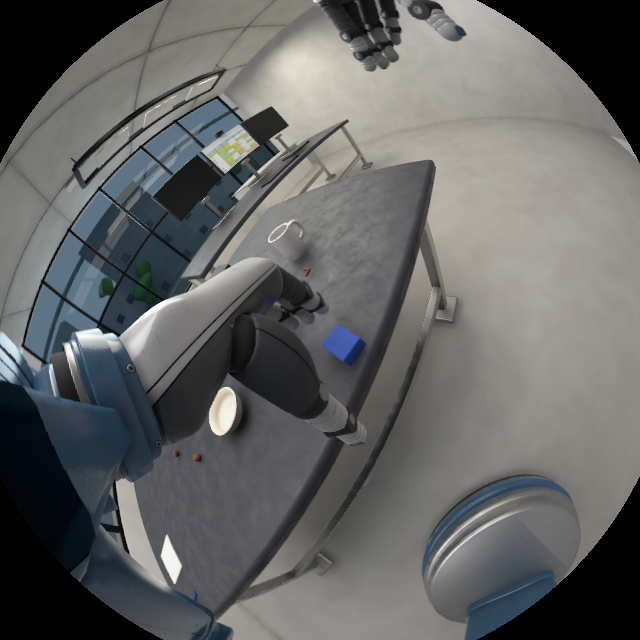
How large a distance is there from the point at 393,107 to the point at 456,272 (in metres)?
3.617

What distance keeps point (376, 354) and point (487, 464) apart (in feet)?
2.688

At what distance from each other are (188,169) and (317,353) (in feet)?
6.825

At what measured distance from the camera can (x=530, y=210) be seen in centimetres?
81.3

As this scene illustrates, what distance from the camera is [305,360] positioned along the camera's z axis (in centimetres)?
11.9

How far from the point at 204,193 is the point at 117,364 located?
2.112m

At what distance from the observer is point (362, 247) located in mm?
410

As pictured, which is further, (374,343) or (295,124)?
(295,124)

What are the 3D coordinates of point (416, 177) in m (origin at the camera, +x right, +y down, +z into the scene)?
(0.250, -0.369, 0.431)

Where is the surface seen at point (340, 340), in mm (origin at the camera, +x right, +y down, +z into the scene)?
(29, 29, 299)

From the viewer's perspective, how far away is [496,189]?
1.048 m

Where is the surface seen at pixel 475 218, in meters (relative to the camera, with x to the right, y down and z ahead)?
(1.061, -0.692, 1.079)

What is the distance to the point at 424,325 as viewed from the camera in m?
0.775

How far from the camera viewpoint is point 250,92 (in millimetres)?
2553

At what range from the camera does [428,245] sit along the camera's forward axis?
0.640 metres

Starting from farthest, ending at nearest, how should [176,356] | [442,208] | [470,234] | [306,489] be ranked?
1. [442,208]
2. [470,234]
3. [306,489]
4. [176,356]

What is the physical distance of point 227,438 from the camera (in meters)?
0.363

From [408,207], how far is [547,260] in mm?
1107

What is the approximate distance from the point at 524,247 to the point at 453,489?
1.303 meters

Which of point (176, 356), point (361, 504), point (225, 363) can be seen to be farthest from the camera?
point (361, 504)

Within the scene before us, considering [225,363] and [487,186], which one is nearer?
[225,363]

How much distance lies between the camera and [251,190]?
1906mm

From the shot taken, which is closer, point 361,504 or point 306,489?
point 306,489
